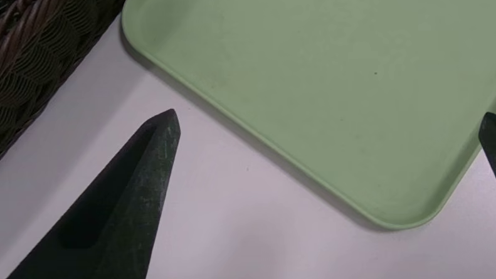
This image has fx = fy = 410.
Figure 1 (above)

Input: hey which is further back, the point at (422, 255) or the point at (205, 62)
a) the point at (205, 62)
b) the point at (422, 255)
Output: a)
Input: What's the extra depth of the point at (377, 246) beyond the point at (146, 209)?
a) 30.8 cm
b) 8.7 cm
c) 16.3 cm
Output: c)
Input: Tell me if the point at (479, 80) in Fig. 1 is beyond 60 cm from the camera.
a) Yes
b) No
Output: b)
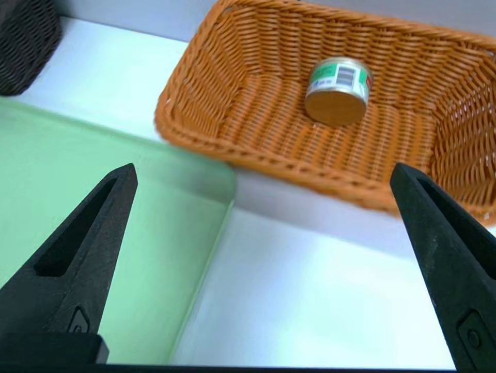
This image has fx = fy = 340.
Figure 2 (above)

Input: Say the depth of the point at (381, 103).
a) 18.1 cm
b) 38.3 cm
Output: b)
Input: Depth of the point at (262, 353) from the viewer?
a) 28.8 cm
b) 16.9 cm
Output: a)
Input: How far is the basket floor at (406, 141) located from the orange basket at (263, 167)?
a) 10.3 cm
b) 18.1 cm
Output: b)
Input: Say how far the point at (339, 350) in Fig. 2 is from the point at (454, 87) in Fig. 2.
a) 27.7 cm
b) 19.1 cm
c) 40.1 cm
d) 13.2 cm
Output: a)
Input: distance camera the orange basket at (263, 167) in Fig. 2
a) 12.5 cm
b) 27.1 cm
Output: b)
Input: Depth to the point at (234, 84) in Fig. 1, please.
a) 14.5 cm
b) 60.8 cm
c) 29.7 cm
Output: c)
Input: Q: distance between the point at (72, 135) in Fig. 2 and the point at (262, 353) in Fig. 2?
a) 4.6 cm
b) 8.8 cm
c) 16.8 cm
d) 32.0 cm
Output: d)
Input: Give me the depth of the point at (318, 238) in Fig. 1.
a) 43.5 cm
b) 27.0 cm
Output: b)
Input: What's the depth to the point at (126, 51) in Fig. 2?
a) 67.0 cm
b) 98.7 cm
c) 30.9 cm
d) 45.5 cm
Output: d)
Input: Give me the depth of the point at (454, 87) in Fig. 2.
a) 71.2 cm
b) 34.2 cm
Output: b)
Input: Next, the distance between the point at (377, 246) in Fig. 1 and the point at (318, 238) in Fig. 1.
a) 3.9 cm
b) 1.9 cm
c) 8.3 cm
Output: a)
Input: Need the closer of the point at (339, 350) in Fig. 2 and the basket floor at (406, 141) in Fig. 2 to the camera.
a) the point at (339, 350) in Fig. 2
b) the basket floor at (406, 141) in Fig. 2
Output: a)
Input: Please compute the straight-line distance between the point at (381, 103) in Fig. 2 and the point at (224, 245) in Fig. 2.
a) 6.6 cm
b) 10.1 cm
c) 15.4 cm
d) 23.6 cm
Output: d)
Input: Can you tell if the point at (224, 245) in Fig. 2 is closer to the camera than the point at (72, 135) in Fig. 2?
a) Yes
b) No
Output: a)
